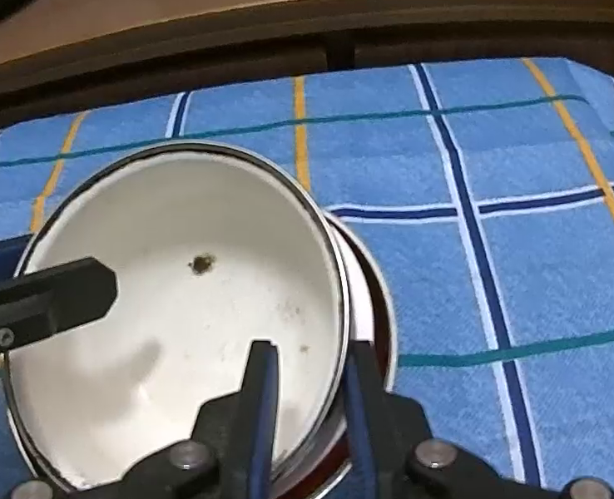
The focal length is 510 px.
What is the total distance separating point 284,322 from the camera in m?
0.161

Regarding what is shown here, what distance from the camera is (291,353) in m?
0.155

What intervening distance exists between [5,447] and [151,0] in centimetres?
32.3

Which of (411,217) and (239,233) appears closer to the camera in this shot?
(239,233)

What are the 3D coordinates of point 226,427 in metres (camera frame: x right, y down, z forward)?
(-0.015, 0.034, 0.092)

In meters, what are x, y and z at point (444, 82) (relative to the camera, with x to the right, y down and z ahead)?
(0.088, -0.106, 0.303)

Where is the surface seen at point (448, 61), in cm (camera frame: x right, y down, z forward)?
(9.9, -13.0, 32.5)

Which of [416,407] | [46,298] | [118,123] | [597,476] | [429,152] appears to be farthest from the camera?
[118,123]

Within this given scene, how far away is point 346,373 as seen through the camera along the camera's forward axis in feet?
0.362

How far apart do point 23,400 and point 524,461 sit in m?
0.170

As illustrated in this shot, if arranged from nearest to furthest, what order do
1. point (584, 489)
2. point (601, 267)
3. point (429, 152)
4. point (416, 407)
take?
point (584, 489) → point (416, 407) → point (601, 267) → point (429, 152)

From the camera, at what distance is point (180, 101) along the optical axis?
324mm

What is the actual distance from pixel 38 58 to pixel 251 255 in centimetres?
28.4

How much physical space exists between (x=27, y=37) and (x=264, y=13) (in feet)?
0.681

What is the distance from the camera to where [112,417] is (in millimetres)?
153

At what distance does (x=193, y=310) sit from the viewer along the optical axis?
0.175 meters

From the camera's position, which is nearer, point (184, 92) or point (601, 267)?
point (601, 267)

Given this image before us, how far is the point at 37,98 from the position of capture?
1.165 feet

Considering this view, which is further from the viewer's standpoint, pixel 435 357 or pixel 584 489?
pixel 435 357

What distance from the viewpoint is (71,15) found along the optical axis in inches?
14.07

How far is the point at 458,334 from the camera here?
0.655ft

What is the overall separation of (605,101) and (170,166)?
0.292 metres

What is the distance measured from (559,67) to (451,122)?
0.109m
